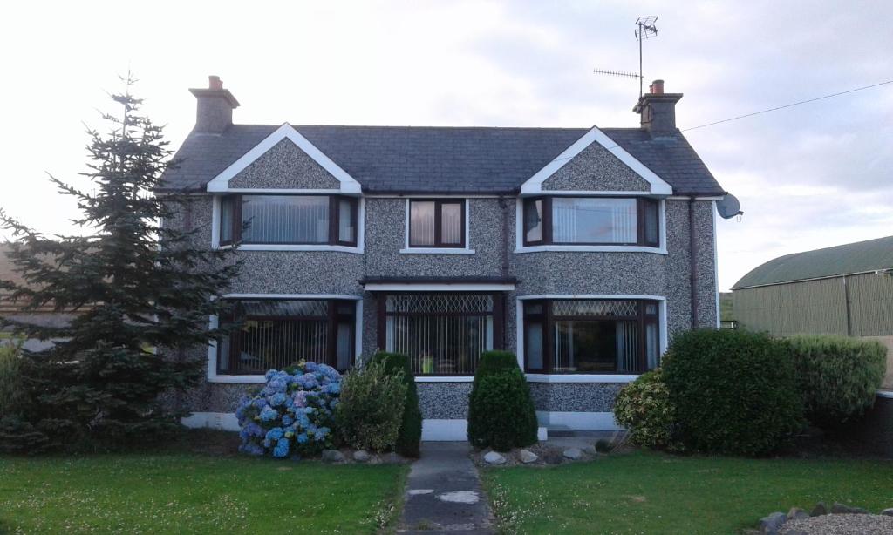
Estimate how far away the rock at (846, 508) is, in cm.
750.8
